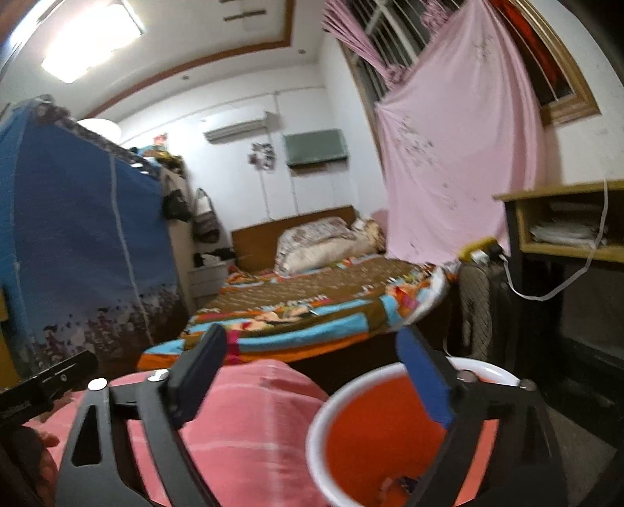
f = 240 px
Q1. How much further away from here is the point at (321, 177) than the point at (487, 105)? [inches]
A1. The point at (321, 177) is 80.8 inches farther back.

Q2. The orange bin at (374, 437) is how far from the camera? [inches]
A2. That's 10.9 inches.

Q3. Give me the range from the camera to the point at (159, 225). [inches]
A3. Estimated at 65.2 inches.

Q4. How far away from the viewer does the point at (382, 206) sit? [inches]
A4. I'd estimate 80.8 inches.

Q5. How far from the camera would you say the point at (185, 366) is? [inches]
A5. About 3.2 inches from the camera.

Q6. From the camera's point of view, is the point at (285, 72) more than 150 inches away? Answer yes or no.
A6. No

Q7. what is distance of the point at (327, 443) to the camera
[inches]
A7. That's 8.6 inches.

